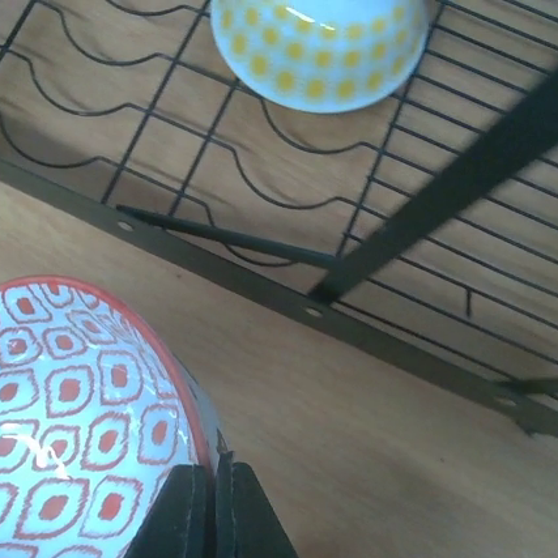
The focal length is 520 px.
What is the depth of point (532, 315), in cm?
29.0
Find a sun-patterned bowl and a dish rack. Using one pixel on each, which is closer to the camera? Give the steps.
Sun-patterned bowl: at (312, 55), depth ≈ 25.6 cm
Dish rack: at (229, 186), depth ≈ 30.1 cm
Depths: 25.6 < 30.1
Closer to the camera: sun-patterned bowl
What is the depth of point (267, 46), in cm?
26.3
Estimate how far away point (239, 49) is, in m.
0.28
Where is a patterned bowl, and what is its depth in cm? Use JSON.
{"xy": [41, 421], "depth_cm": 15.5}
